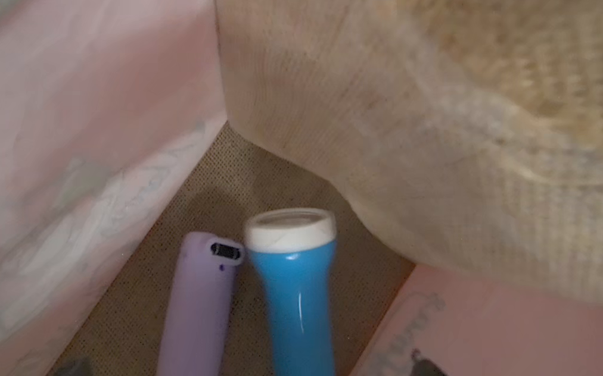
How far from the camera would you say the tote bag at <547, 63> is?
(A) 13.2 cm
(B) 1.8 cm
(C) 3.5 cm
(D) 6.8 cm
D
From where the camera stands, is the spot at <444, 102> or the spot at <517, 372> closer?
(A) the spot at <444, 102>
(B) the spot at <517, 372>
A
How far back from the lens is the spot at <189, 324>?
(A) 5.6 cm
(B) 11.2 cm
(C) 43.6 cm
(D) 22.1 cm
D
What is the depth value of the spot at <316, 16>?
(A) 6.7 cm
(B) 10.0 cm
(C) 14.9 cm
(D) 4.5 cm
B
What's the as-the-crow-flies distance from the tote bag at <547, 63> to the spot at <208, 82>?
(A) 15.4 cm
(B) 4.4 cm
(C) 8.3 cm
A
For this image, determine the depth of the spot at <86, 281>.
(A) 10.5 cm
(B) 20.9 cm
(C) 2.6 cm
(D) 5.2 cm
B
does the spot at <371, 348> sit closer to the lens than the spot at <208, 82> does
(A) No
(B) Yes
A
